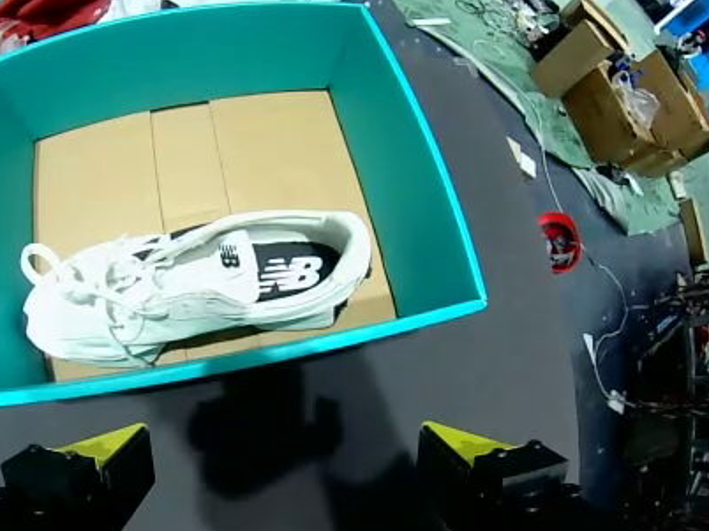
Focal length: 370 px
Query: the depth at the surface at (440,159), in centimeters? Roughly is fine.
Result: 28 centimeters
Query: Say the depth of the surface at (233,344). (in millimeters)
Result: 318 millimeters
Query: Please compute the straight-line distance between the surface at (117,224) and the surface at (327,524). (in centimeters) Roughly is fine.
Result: 37 centimeters
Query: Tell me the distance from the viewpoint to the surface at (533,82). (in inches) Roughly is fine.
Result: 76 inches
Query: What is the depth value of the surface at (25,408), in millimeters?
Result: 235 millimeters
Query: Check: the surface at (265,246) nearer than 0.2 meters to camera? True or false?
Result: false
